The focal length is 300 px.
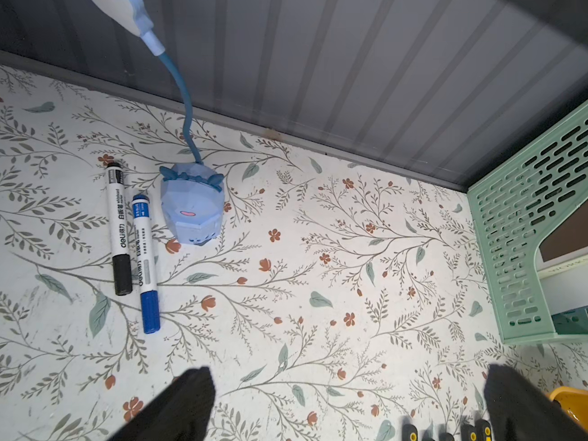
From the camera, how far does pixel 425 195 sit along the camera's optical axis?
49.4 centimetres

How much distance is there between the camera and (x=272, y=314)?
367 millimetres

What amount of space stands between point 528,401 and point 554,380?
0.521 metres

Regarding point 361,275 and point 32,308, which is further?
point 361,275

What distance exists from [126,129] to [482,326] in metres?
0.551

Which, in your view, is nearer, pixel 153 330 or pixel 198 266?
pixel 153 330

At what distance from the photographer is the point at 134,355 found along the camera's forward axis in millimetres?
326

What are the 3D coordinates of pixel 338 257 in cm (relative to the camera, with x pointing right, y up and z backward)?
(6.5, -4.7, -41.3)

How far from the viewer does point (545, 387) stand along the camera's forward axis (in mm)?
404

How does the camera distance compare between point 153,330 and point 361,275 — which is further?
point 361,275

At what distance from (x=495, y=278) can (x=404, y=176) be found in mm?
215

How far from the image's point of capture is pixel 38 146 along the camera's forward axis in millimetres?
382

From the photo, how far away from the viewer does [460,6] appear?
0.289 m

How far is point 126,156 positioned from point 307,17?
0.861 feet

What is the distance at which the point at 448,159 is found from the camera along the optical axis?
497 millimetres

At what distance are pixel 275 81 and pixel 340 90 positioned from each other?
0.089 meters

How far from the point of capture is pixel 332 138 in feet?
1.626

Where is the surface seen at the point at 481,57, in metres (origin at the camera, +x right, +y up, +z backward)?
(0.228, 0.186, -0.329)

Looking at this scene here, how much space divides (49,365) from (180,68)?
1.098 ft

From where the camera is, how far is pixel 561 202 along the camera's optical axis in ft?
1.136

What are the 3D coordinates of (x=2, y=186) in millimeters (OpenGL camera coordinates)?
(-288, 34, -360)
